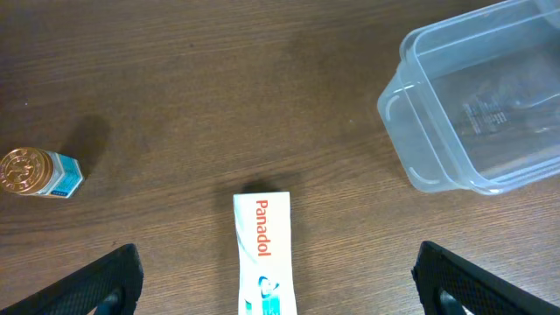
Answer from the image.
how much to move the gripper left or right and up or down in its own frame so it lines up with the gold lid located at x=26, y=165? left 20.9 cm; down 3.5 cm
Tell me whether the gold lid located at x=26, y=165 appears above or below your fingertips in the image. above
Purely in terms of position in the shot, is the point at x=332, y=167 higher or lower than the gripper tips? higher
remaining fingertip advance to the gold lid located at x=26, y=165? 13.3 cm
